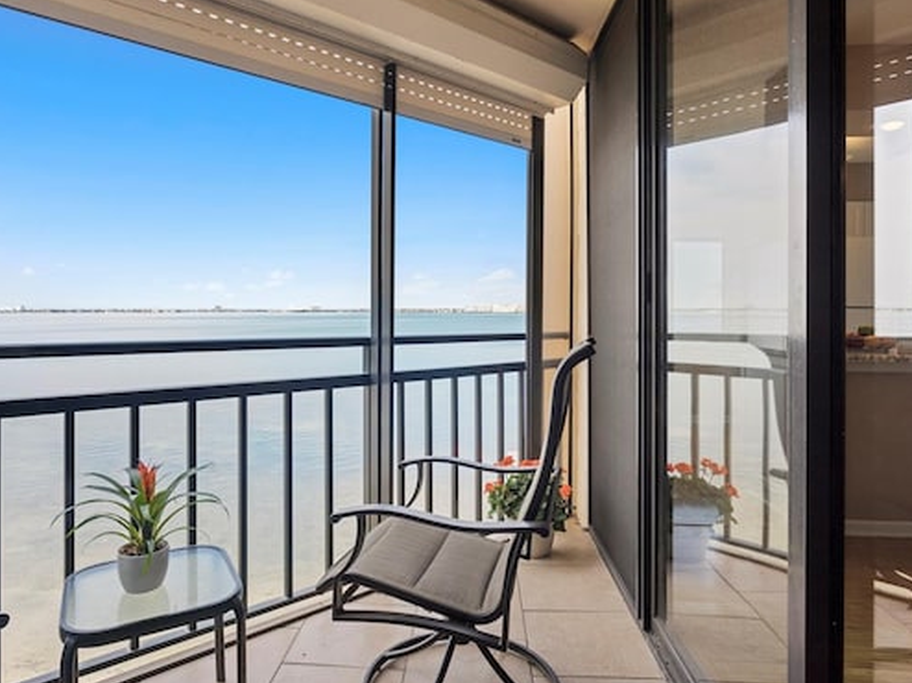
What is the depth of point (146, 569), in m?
1.43
